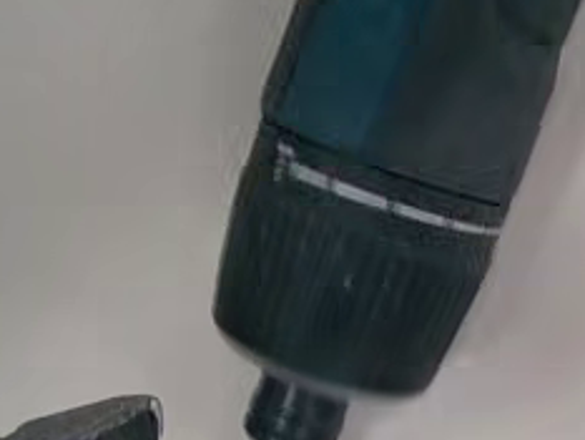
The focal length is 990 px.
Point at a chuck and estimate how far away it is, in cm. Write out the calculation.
Pixel: (295, 416)
Endpoints: (249, 405), (337, 437)
Apparent span = sqrt((337 - 249)^2 + (437 - 405)^2) = 94 px
Physical span ≈ 1.4 cm
Depth = focal length * physical span / apparent span = 990 * 1.4 / 94 = 14.7 cm
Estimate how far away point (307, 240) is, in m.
0.137
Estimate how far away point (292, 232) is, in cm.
13.7
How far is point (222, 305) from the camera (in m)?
0.148
